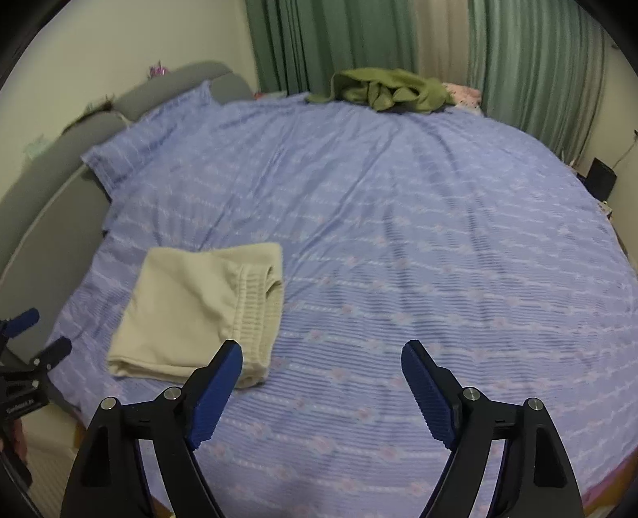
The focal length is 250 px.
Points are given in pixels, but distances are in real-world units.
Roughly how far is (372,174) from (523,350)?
49.8 cm

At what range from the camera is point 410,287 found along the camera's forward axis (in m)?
0.382

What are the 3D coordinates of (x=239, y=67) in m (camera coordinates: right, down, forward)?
(-0.696, -1.700, 1.621)

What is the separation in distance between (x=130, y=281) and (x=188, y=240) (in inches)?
6.68

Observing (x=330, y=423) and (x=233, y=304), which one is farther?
(x=233, y=304)

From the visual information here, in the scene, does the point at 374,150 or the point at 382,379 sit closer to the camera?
the point at 382,379

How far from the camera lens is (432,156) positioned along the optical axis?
628 millimetres

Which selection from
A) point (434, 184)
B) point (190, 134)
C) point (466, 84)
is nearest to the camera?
point (434, 184)

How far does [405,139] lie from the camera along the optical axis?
2.327ft

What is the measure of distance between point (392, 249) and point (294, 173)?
0.337 metres

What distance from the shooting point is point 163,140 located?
69.0cm

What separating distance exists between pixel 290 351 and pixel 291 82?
85.74 inches

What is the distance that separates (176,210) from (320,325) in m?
0.413

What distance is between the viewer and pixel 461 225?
1.486ft

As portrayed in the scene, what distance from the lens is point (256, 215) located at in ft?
1.700

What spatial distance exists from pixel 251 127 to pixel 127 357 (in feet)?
2.498

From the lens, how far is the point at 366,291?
15.31 inches

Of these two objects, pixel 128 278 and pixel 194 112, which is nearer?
pixel 128 278

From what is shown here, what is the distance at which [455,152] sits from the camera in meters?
0.649

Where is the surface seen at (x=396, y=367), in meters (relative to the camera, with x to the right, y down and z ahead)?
(0.107, 0.149, 0.307)

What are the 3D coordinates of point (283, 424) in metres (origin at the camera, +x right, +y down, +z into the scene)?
(-0.047, 0.210, 0.265)

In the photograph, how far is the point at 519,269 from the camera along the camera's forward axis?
0.370 meters

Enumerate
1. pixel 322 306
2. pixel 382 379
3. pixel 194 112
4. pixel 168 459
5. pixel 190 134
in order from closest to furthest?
pixel 168 459
pixel 382 379
pixel 322 306
pixel 190 134
pixel 194 112
